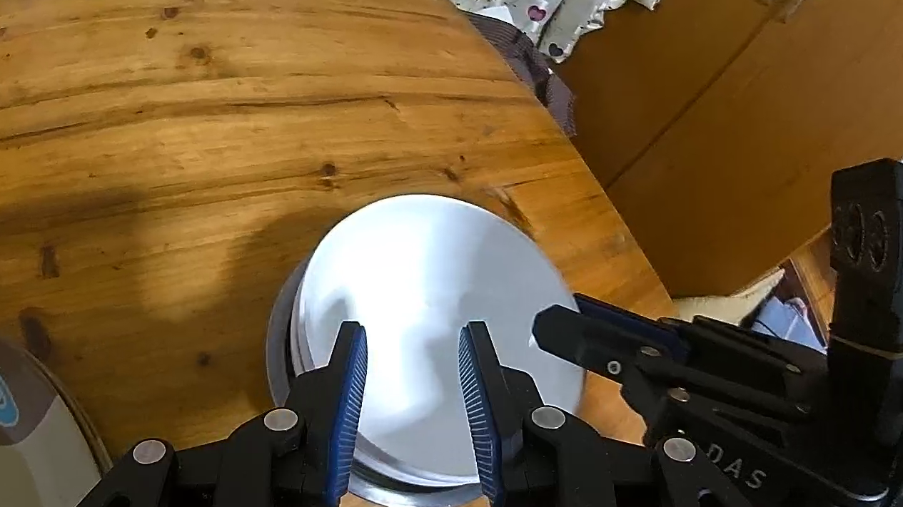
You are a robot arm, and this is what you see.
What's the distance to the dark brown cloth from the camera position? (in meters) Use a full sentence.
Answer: Along the camera's viewing axis, the dark brown cloth is 0.819 m out.
